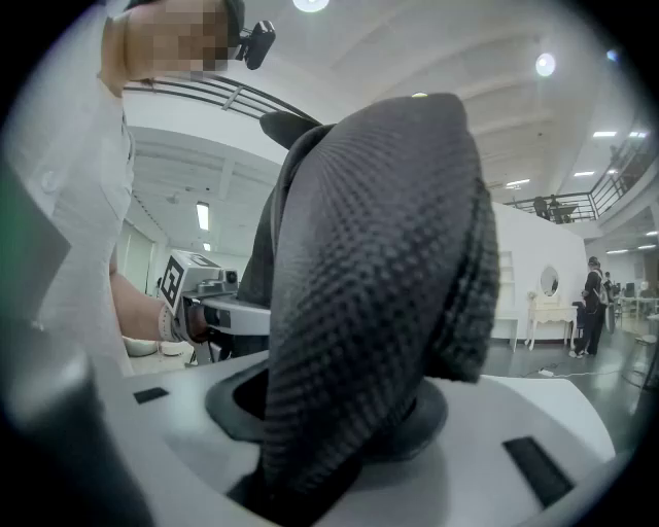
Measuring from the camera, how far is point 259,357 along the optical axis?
0.066 m

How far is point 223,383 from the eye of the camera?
0.051 metres

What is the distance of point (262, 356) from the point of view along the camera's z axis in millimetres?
67

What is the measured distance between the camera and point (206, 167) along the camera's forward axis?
4.554 feet

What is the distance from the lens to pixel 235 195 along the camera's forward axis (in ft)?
6.621
